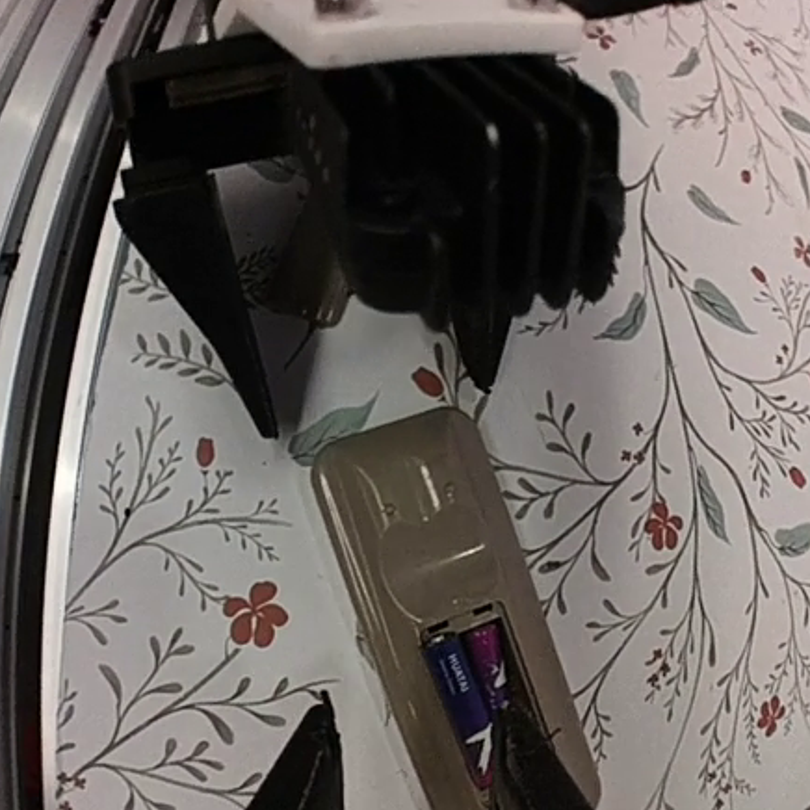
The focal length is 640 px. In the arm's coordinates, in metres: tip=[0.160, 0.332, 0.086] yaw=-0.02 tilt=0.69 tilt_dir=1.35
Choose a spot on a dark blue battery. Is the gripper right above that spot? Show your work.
Dark blue battery: at (446, 656)
Spot straight below the gripper: (370, 661)
Offset right in the picture ≈ 0.019 m
Offset up in the picture ≈ 0.002 m
Picture right, in the arm's axes = (cos(yaw), sin(yaw)) = (cos(-0.02), sin(-0.02)) = (1.000, -0.020)
Picture up, in the arm's axes = (-sin(yaw), cos(yaw)) = (0.020, 1.000)
Move = offset right × picture right + offset up × picture up = 0.019 × (1.000, -0.020) + 0.002 × (0.020, 1.000) = (0.019, 0.002) m
New position = tip + move = (0.160, 0.332) + (0.019, 0.002) = (0.179, 0.334) m
Length of the move = √(0.019² + 0.002²) = 0.019 m
Lined up (within 0.02 m)? 0.019 < 0.02, so yes
